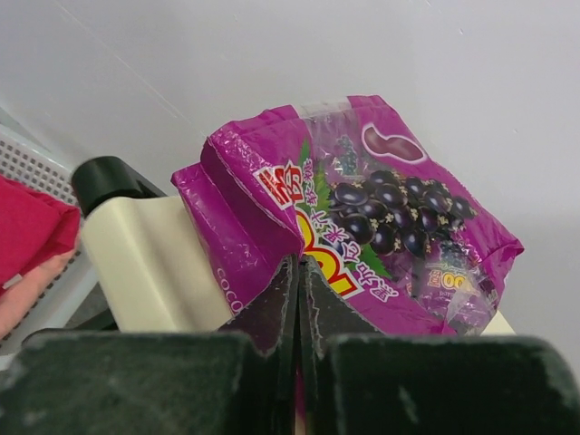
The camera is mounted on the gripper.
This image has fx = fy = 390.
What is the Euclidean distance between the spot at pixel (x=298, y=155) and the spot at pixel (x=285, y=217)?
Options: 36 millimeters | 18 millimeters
36 millimeters
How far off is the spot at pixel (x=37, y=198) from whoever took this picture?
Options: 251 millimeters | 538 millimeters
538 millimeters
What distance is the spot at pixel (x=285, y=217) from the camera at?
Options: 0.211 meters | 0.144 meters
0.144 meters
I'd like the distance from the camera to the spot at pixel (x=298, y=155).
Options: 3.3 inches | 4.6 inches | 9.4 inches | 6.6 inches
6.6 inches
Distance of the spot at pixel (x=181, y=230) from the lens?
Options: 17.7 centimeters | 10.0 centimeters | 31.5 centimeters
17.7 centimeters
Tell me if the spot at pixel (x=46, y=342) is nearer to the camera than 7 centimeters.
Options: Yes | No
Yes
